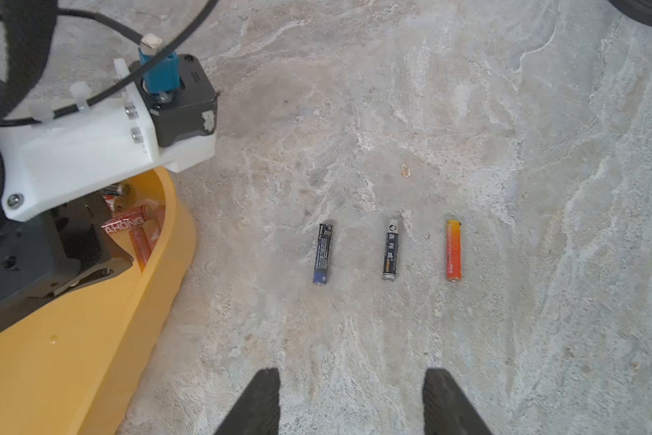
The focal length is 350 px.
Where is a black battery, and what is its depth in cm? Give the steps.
Position in the image: (394, 226)
Edges: (389, 279), (394, 220)
Apparent span = √((394 - 389)² + (279 - 220)²) = 59 px
True span ≈ 4.3 cm
Depth = focal length × true span / apparent span = 350 × 4.3 / 59 = 25.5 cm
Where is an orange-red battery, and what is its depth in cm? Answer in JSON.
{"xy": [453, 251], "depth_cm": 25.9}
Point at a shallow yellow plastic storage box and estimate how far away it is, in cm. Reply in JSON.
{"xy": [16, 406], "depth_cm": 23.2}
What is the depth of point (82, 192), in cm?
16.5
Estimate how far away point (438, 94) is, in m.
0.322
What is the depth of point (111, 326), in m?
0.249
